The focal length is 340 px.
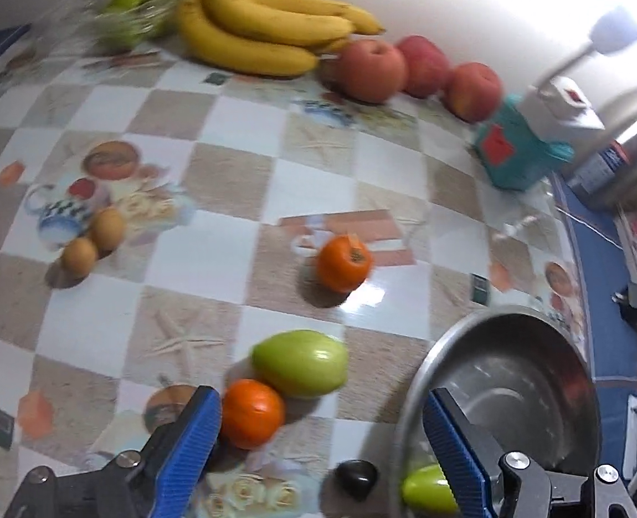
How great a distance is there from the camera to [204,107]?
0.895 feet

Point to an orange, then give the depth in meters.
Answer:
(252, 412), 0.154 meters

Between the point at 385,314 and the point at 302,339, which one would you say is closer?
the point at 302,339

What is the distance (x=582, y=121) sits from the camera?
0.252m

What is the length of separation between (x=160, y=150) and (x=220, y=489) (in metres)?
0.247

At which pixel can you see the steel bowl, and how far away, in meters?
[424, 370], 0.189 meters

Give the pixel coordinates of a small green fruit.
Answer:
(424,489)

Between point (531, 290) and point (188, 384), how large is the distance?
12.21 inches

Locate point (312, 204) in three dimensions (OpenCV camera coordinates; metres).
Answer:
(-0.004, -0.041, 0.257)

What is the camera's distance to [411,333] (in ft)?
0.767

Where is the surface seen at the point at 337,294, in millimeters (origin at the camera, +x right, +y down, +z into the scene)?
(13, 24, 232)

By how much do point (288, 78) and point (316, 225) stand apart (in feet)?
0.598

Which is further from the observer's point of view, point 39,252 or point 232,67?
point 232,67

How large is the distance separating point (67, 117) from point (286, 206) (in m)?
0.233

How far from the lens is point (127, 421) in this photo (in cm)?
16.0

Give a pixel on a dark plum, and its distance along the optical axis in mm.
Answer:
(356, 478), 162 mm

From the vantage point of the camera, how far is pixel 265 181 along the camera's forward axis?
0.255 metres

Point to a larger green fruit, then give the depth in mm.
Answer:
(301, 362), 171 mm

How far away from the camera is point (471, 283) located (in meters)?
0.267

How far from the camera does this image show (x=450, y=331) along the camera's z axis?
0.677 ft

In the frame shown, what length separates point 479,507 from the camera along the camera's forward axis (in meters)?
0.058

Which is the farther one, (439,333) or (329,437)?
(439,333)
